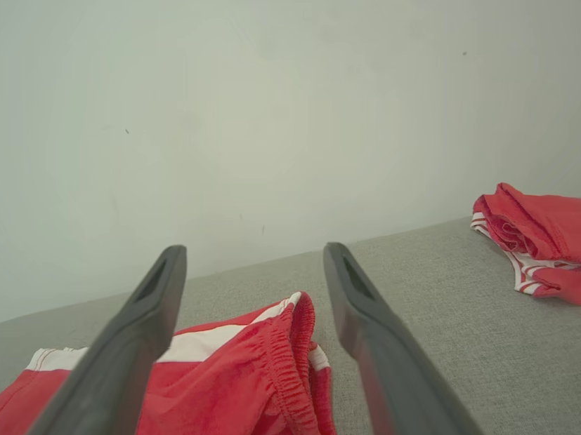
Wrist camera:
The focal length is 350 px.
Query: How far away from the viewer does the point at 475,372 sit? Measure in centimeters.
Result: 23.6 centimeters
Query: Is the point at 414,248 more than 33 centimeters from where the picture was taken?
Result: Yes
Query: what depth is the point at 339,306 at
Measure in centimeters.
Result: 9.1 centimeters
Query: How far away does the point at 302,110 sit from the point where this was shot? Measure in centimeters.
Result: 59.3 centimeters
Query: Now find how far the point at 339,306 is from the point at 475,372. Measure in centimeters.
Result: 20.4 centimeters
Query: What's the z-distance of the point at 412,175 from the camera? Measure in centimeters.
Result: 61.1 centimeters
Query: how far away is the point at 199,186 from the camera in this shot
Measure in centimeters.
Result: 64.3 centimeters
